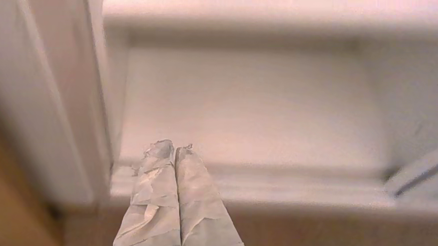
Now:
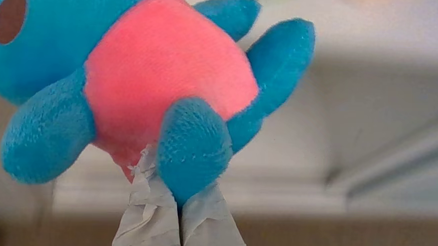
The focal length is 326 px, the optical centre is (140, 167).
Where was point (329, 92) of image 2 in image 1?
[386, 90]
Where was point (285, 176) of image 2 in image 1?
[339, 174]
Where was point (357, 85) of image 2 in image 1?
[416, 79]
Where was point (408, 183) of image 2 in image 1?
out of view
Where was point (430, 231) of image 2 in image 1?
out of view
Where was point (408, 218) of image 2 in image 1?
out of view
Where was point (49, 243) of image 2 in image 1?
[105, 232]
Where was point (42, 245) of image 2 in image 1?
[98, 233]
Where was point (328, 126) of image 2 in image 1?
[386, 124]
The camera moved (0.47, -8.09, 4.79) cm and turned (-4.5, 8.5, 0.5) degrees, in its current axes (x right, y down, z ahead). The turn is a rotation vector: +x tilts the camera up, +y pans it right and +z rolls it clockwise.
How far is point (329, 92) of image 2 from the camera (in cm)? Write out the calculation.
Same point in image 1: (386, 90)
Lens distortion: small
Without the rotation = (386, 90) rotated by (4.5, -8.5, -0.5) degrees = (321, 69)
Shift in y = 69 - 92 = -23 px
Pixels from centre = 69 - 167 = -98 px
Depth = (focal length * move down - pixels from centre * move ahead) / shift = (326 * (-8.09) - (-98) * 4.79) / (-23) = (-2637.34 - (-469.42)) / (-23) = -2167.92 / (-23) = 94.3 cm
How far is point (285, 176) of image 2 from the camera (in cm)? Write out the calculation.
Same point in image 1: (339, 174)
Lens distortion: small
Without the rotation = (339, 174) rotated by (4.5, -8.5, -0.5) degrees = (278, 147)
Shift in y = 147 - 176 = -29 px
Pixels from centre = 147 - 167 = -20 px
Depth = (focal length * move down - pixels from centre * move ahead) / shift = (326 * (-8.09) - (-20) * 4.79) / (-29) = (-2637.34 - (-95.8)) / (-29) = -2541.54 / (-29) = 87.6 cm
